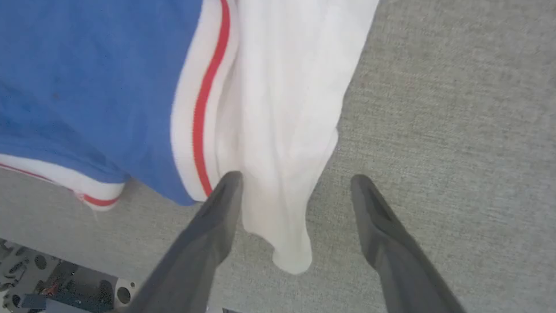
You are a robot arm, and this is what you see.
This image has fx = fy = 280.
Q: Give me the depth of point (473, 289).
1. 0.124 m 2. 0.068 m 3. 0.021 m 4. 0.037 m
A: 1
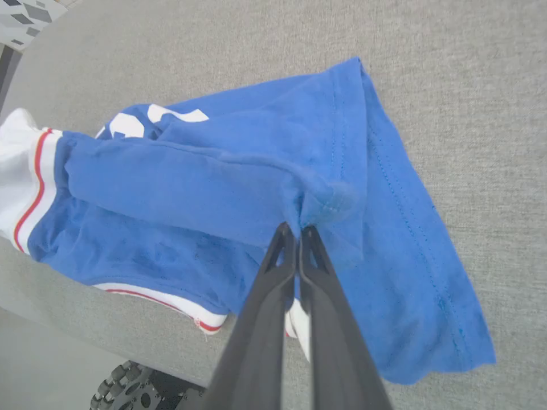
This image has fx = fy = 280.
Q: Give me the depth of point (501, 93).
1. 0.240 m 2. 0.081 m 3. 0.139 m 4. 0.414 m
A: 3
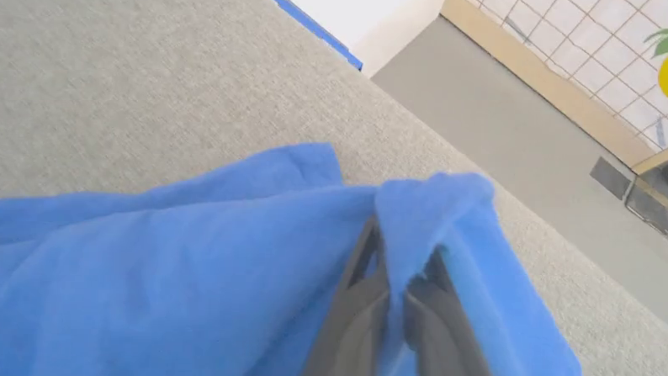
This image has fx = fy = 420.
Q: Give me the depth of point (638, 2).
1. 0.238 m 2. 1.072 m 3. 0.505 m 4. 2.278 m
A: 3
